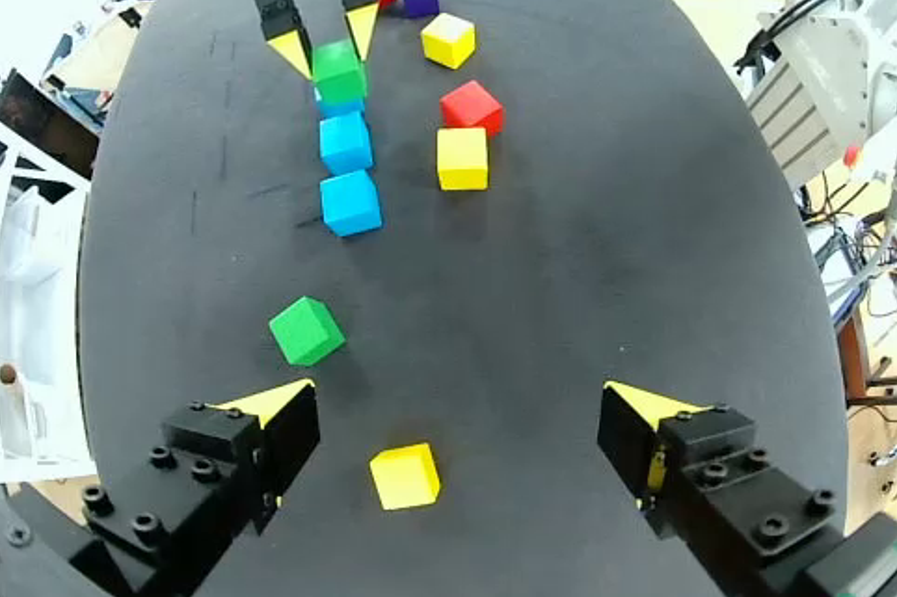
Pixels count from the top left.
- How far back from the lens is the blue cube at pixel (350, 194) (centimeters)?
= 23.5
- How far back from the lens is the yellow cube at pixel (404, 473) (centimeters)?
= 18.4
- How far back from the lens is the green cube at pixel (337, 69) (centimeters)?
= 21.7
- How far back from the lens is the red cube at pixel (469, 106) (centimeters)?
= 24.7
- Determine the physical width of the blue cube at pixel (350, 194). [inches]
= 1.4
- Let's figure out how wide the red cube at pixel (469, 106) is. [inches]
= 1.7
